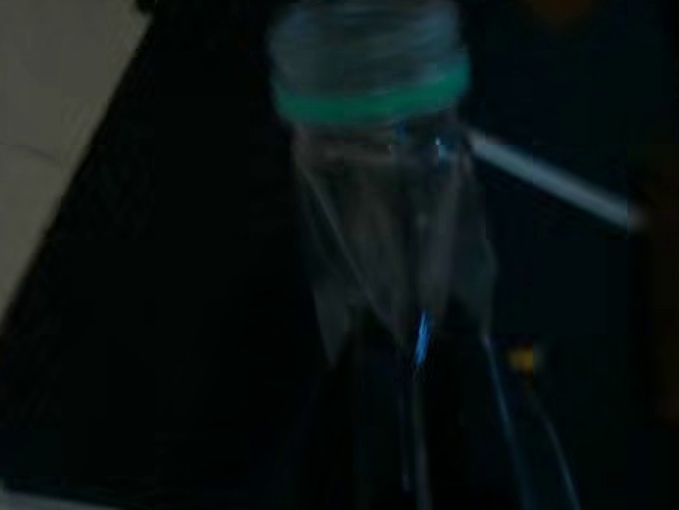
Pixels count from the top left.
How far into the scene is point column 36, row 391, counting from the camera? It's roughly 0.62 m from the lens.
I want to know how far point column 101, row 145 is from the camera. Roughly 0.71 m from the viewpoint.
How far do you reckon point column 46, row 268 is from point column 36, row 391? They're about 0.13 m apart.
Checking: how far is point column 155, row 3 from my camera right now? Approximately 0.79 m.
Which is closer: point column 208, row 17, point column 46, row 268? Point column 46, row 268 is the nearer one.
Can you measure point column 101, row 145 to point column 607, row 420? My estimate is 0.78 m.
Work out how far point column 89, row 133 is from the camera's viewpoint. Somewhere near 0.72 m.
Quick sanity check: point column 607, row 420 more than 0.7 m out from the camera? Yes.
